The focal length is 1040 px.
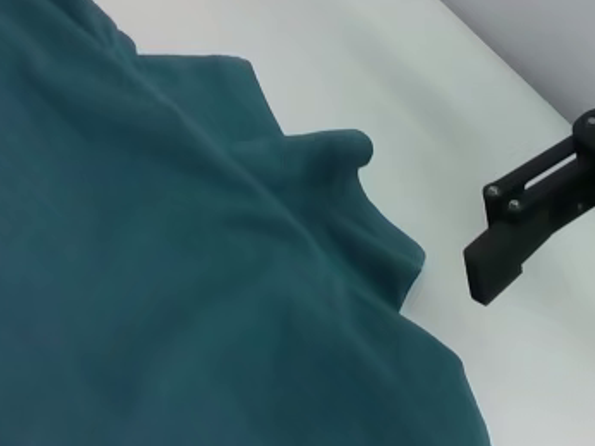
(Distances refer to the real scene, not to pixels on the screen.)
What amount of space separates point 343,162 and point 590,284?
20.2cm

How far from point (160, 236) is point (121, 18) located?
0.151m

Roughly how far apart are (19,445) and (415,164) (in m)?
0.316

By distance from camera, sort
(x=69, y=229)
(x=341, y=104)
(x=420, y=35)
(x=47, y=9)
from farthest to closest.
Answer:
(x=420, y=35) > (x=341, y=104) > (x=47, y=9) > (x=69, y=229)

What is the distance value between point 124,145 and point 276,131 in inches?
3.87

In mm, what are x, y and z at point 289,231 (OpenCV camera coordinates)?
(-3, 3, 399)

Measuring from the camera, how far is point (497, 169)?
0.628 metres

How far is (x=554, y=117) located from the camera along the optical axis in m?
0.758

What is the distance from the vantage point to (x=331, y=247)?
45.2 cm

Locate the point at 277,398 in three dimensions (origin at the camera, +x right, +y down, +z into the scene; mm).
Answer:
(-7, 61, 363)

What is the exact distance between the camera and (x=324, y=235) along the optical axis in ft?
1.492

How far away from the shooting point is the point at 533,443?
446mm

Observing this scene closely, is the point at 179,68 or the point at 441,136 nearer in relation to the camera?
the point at 179,68

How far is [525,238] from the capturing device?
315 millimetres

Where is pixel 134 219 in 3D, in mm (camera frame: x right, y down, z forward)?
(-58, -1, 383)

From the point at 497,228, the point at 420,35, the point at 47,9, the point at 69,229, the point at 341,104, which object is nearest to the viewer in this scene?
the point at 497,228

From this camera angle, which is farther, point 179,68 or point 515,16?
point 515,16

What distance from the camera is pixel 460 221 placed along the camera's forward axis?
0.552m

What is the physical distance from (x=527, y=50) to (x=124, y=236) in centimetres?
47.7

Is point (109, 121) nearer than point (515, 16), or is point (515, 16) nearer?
point (109, 121)

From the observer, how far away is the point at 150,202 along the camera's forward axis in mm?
391

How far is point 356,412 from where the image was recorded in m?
0.378

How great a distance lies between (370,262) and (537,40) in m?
0.373
